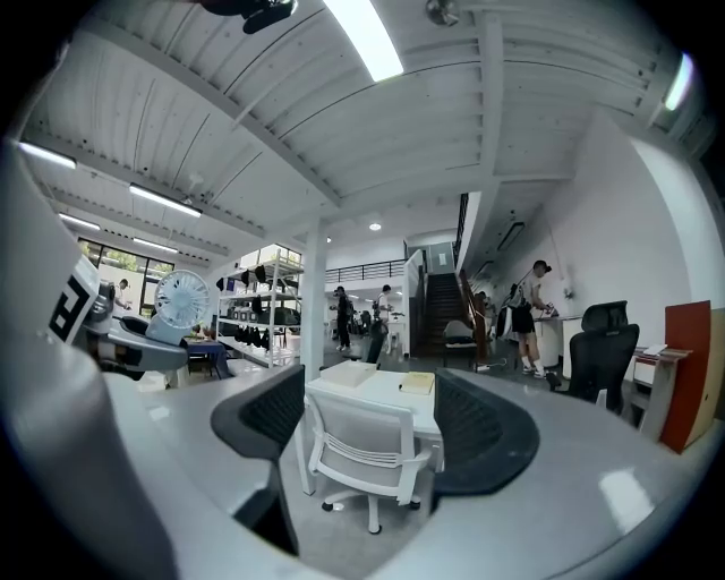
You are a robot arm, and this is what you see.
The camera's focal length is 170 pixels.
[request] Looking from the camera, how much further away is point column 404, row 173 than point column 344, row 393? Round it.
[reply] Approx. 115 cm.
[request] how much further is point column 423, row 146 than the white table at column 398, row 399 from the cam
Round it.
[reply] Approx. 79 cm.
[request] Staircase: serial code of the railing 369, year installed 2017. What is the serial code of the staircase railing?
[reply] 369
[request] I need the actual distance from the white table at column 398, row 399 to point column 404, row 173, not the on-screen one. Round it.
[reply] Approx. 232 cm.
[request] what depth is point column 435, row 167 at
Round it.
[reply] Approx. 176 cm.
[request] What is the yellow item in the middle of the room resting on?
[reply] The white table
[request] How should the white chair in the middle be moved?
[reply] Hold it by the backrest and roll it slowly on its wheels so it doesn't bump the table.
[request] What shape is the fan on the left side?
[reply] Round, like a disc
